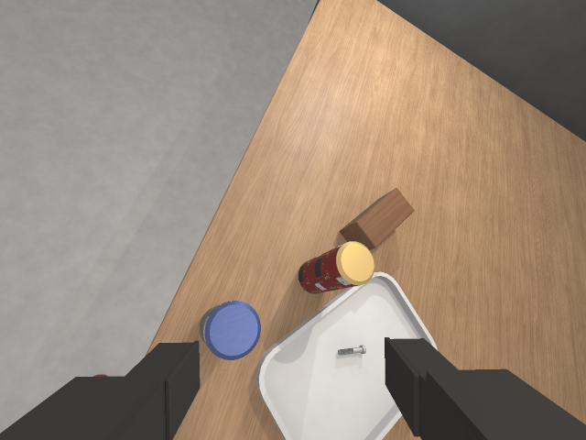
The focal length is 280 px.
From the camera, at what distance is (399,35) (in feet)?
2.489

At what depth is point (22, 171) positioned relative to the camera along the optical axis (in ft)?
3.701

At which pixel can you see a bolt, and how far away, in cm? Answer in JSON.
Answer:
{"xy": [352, 350], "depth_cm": 42.4}

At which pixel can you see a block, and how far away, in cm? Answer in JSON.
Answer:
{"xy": [378, 220], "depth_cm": 46.2}

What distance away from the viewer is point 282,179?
49.1 centimetres

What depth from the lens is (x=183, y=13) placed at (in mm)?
1658

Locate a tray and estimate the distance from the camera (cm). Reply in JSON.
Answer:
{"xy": [330, 380], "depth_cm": 40.8}

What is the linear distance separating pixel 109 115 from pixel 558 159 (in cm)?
175.2

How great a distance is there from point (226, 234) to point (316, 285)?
6.08 inches

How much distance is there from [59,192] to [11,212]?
0.543 feet

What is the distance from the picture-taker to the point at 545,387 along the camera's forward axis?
0.546 m

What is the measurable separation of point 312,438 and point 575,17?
106.8cm

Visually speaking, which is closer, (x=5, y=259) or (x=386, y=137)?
(x=386, y=137)

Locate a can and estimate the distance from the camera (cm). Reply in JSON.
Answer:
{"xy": [231, 329], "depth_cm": 26.3}

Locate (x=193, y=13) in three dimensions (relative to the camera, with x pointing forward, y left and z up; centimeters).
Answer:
(168.4, 59.6, 123.8)

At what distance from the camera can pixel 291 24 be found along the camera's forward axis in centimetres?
195.1

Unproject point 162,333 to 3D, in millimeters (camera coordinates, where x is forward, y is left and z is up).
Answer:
(358, 166, -144)

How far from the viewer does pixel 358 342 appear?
0.441 metres

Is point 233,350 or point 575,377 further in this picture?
point 575,377

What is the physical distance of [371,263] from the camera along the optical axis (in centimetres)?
33.9

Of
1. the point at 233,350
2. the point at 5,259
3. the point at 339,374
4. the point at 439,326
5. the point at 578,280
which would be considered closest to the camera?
the point at 233,350
